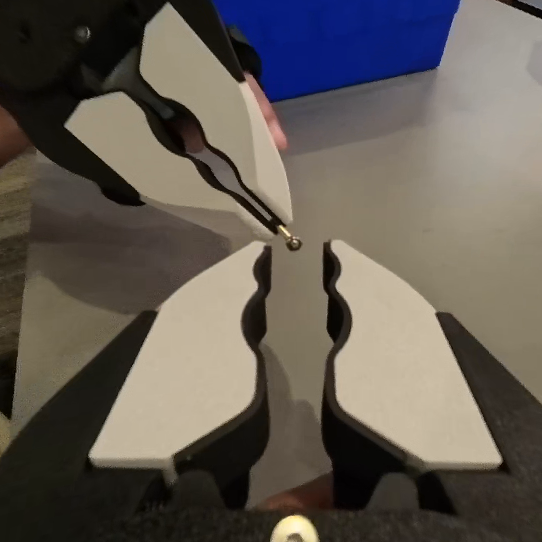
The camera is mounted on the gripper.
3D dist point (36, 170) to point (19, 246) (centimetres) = 128.7
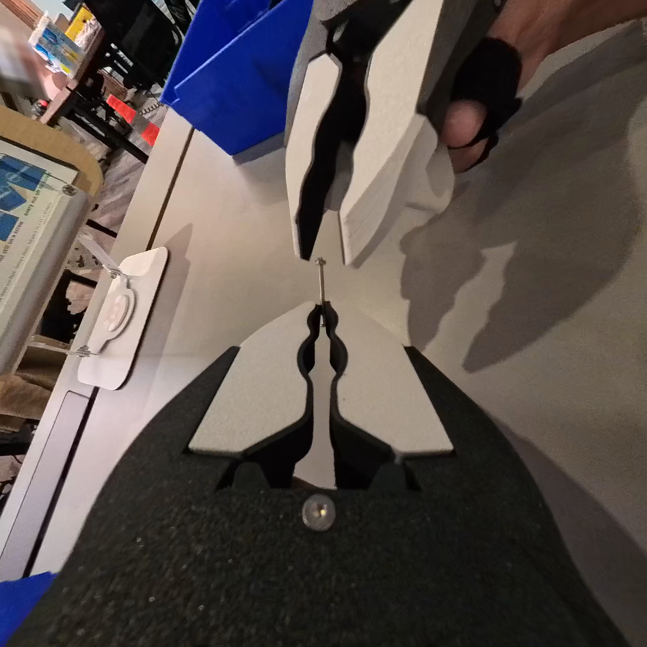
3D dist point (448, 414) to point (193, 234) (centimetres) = 43.0
